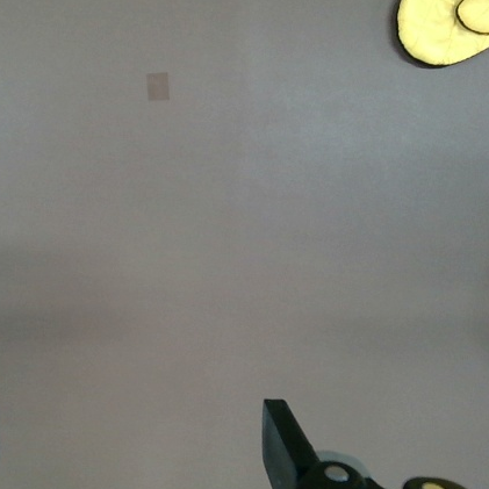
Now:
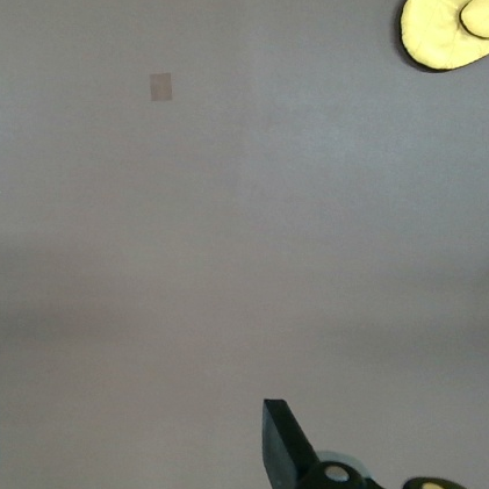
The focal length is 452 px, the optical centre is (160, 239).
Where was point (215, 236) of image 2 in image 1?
[214, 235]
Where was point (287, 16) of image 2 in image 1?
[283, 14]
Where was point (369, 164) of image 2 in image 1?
[368, 161]
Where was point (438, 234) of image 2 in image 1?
[437, 230]
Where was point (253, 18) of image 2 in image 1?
[250, 16]
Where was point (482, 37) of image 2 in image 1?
[479, 32]
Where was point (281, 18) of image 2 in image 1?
[277, 15]
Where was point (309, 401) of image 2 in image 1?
[310, 399]
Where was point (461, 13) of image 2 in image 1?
[458, 8]
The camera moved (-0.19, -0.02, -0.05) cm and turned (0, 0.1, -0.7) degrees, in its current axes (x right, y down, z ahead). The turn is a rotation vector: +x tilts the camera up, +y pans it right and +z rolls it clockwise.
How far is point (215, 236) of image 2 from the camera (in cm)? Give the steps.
Same point in image 1: (214, 235)
Lens distortion: small
With the camera's turn undone = (214, 235) rotated by (0, -0.1, 0.7) degrees = (213, 236)
Shift in x = 213 - 215 = -2 px, too small to triangulate
Depth by eye ≈ 52.5 cm
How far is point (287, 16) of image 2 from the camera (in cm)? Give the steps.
Same point in image 1: (283, 14)
Lens distortion: small
With the camera's turn undone = (283, 14) rotated by (0, -0.1, 0.7) degrees = (285, 16)
Shift in x = 285 - 287 = -2 px, too small to triangulate
Depth by eye ≈ 49.2 cm
